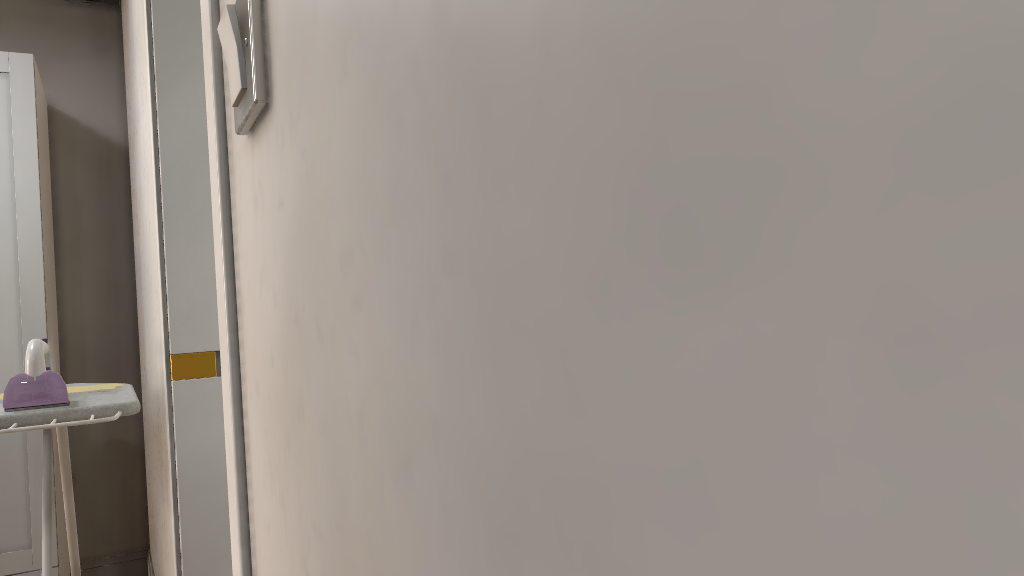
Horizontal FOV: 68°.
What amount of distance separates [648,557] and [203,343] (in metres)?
1.469

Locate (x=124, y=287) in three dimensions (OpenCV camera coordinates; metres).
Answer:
(-1.624, -0.002, 3.191)

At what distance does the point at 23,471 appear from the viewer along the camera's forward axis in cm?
249.6

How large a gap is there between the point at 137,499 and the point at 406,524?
3.346m

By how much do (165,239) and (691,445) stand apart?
149.9 cm

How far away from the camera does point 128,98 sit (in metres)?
2.976

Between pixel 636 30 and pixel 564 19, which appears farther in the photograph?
pixel 564 19

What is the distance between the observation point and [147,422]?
275.5cm

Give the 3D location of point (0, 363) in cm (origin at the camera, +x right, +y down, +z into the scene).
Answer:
(-167.0, 24.6, 248.6)

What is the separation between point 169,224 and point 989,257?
1556 mm

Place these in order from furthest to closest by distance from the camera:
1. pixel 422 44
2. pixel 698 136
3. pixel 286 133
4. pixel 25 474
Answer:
1. pixel 25 474
2. pixel 286 133
3. pixel 422 44
4. pixel 698 136

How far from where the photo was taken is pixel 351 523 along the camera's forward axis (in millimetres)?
357

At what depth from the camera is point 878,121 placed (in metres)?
0.105

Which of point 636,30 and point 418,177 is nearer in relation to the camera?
point 636,30

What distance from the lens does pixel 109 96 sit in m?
3.210

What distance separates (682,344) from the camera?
0.143 m

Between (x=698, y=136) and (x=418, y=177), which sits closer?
(x=698, y=136)

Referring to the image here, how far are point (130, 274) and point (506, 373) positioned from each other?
339.9cm

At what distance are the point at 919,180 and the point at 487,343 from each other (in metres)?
0.136

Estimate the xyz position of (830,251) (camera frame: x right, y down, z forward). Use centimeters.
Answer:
(4.7, -0.5, 11.3)

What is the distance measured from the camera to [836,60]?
111 millimetres

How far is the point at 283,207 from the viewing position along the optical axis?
0.461m

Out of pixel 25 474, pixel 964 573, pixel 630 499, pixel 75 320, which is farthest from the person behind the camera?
pixel 75 320
